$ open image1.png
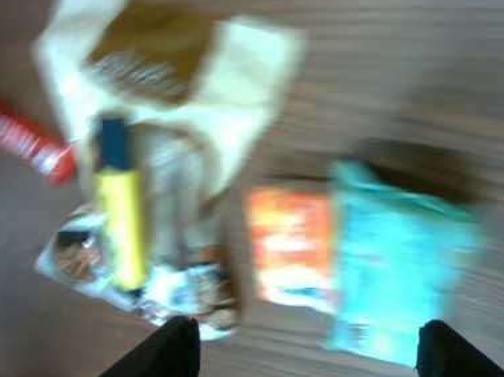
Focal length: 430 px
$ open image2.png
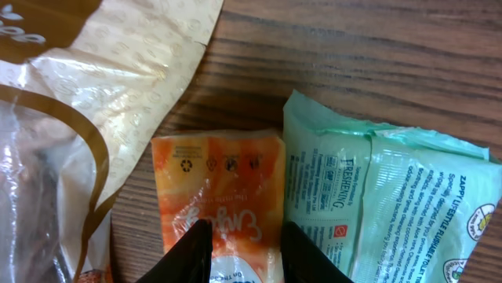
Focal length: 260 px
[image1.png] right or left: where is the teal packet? Right
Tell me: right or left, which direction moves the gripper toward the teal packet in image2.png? Right
